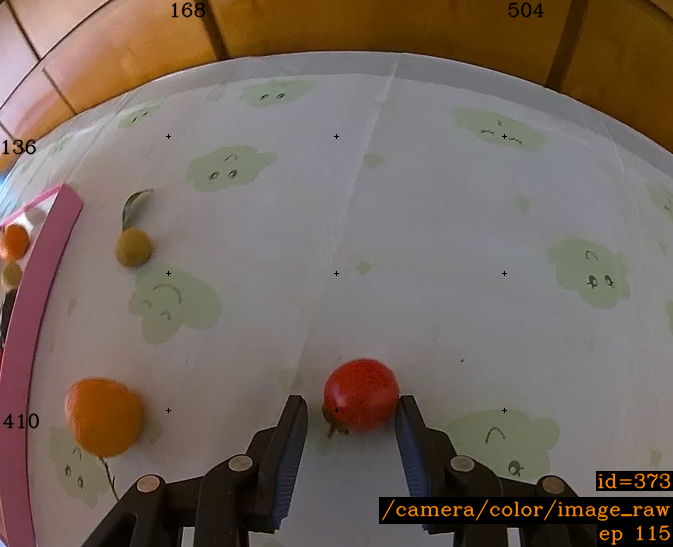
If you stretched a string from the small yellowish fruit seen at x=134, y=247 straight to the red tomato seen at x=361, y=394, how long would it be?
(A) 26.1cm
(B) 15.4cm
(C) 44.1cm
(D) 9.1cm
(B)
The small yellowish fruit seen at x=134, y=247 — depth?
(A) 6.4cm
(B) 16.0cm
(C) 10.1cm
(B)
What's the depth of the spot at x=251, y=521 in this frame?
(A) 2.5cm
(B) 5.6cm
(B)
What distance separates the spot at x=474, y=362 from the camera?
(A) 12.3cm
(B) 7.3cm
(A)
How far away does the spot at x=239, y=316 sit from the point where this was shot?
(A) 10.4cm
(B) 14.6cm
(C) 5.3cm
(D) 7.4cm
(B)
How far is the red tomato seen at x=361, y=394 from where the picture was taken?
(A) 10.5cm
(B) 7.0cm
(A)
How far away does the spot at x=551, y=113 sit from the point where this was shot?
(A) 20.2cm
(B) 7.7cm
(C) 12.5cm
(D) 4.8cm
(A)
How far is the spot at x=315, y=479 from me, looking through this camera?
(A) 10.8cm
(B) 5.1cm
(A)
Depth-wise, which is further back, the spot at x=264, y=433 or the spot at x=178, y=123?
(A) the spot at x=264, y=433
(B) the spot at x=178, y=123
(B)
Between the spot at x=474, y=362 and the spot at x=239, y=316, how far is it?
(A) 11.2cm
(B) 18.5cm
(A)
